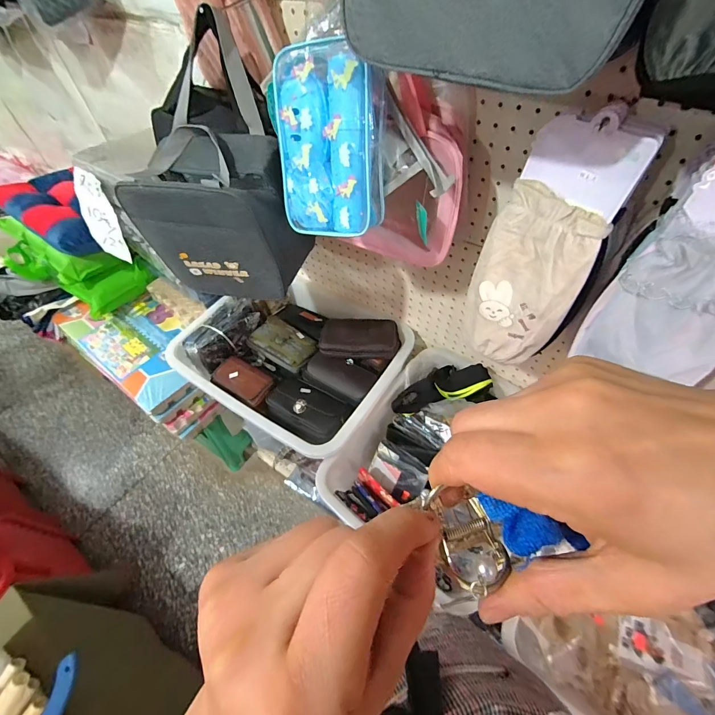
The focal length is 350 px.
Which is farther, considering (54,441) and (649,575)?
(54,441)

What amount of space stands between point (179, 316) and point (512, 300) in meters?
0.92

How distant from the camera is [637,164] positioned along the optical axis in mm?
348

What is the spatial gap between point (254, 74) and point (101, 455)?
5.273ft

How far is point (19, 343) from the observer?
194.4 centimetres

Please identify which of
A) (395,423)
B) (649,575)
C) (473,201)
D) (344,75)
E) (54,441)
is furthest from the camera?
(54,441)

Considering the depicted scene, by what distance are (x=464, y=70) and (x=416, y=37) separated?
53mm

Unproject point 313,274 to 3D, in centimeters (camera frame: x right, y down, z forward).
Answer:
(-12.1, -22.8, 95.6)

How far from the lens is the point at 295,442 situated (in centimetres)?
71.9

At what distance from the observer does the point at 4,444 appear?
1.60m

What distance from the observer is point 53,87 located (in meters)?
1.33

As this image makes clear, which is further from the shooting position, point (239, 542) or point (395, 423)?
point (239, 542)

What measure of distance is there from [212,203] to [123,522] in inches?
54.80

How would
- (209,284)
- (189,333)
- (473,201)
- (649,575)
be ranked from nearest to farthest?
(649,575) < (473,201) < (209,284) < (189,333)

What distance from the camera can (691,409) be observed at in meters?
0.12

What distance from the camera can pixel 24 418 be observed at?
1687 millimetres

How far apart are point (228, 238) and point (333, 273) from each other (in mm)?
392

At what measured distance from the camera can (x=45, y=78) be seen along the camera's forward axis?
4.260ft

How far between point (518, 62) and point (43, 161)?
258.2cm

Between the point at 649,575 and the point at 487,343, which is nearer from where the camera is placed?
the point at 649,575

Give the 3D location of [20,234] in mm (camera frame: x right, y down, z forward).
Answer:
(-1102, -401, 1142)

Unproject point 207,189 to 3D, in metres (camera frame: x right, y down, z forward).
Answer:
(-0.200, -0.224, 0.465)

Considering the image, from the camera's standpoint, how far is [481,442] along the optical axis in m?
0.13
